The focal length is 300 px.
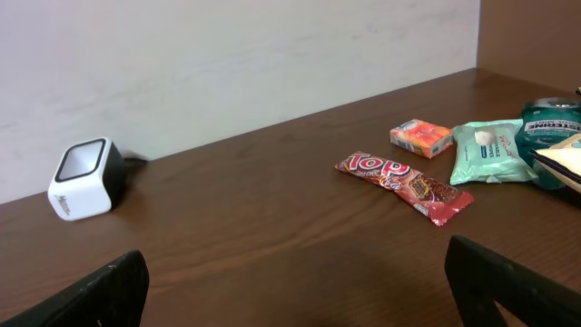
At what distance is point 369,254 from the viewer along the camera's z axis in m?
0.293

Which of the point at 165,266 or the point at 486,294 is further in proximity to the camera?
the point at 165,266

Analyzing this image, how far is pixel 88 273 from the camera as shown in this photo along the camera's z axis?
13.92 inches

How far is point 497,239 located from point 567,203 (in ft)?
0.298

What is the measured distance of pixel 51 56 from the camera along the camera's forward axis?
472 millimetres

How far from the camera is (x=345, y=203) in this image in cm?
36.5

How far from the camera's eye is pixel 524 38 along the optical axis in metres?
0.526

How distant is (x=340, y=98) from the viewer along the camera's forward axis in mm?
616

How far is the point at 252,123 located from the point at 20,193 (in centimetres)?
47.8

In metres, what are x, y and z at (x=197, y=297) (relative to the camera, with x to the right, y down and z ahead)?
(-0.090, 0.135, 0.293)

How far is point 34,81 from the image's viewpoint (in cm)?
48.6

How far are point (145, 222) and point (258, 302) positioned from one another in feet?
0.755

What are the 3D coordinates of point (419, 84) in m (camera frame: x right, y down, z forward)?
(0.286, -0.170, 0.636)

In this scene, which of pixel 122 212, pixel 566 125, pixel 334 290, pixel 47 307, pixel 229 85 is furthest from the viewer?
pixel 229 85

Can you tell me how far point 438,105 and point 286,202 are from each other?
1.128 ft

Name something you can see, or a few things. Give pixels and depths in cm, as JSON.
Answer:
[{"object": "teal wipes pack", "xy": [487, 152], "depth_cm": 33.6}, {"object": "red candy bar", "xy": [405, 185], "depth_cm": 34.3}, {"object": "small orange pack", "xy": [420, 137], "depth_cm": 40.8}]

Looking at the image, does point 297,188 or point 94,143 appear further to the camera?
point 94,143

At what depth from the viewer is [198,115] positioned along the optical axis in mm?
561
